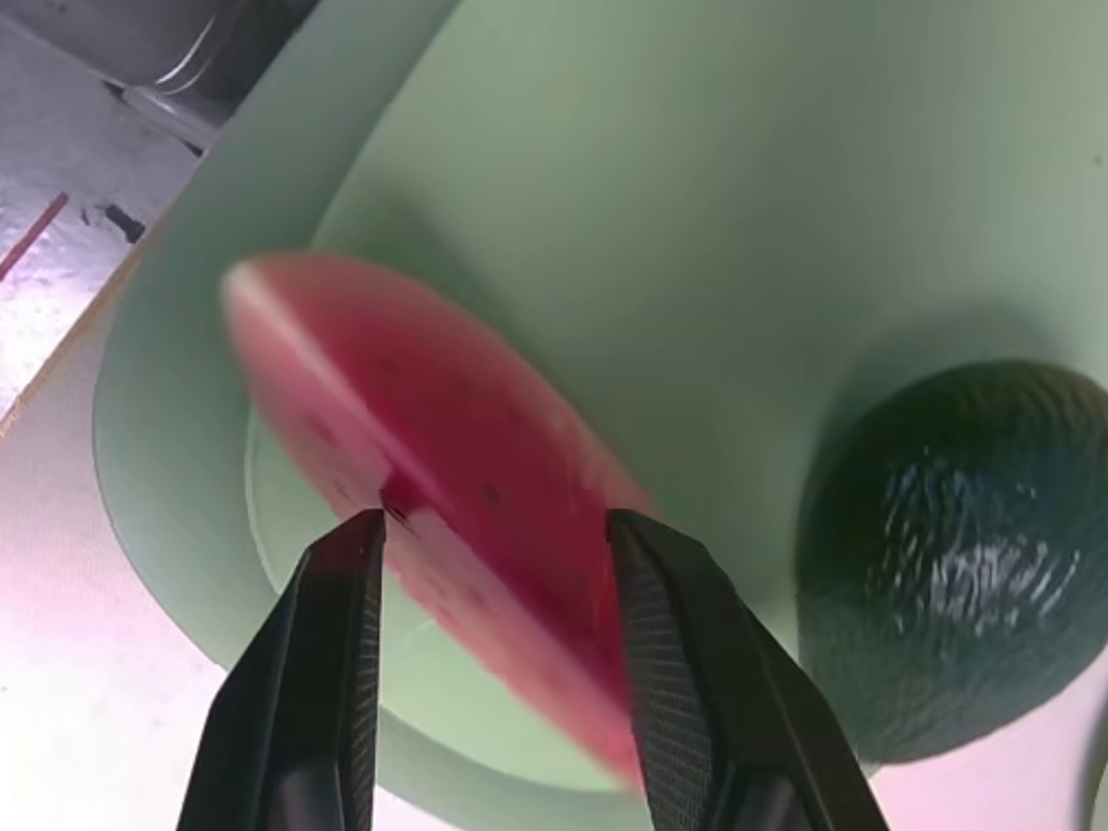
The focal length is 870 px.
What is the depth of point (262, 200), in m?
0.16
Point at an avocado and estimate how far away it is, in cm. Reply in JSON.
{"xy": [970, 516], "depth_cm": 15.2}
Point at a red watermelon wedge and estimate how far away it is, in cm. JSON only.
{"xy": [400, 402], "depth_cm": 12.8}
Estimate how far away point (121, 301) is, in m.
0.16
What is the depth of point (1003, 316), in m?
0.18
